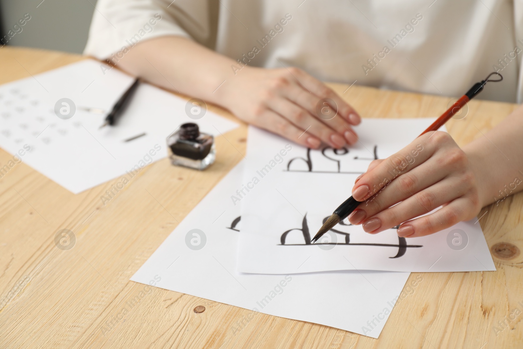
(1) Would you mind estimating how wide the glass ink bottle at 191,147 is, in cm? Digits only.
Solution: 5.4
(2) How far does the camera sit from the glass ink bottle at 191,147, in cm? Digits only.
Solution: 60.5
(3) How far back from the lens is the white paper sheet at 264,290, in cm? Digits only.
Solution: 47.9
